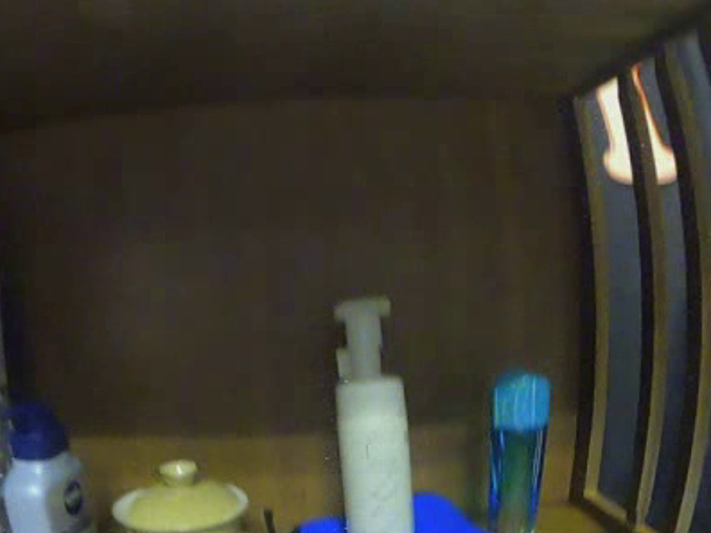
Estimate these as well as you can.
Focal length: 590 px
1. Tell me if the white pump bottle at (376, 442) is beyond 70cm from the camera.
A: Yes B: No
B
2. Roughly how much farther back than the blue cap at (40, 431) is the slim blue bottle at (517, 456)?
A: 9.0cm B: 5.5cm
B
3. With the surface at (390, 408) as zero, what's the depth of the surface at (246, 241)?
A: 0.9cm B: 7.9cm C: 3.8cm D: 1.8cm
B
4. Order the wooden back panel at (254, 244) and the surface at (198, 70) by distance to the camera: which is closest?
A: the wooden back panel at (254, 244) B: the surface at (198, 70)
B
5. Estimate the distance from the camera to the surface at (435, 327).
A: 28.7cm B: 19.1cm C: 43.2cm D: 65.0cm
C
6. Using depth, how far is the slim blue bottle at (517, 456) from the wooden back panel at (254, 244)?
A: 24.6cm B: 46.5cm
A
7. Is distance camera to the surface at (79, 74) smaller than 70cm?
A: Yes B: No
A
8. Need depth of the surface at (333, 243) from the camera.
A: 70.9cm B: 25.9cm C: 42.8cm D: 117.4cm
C
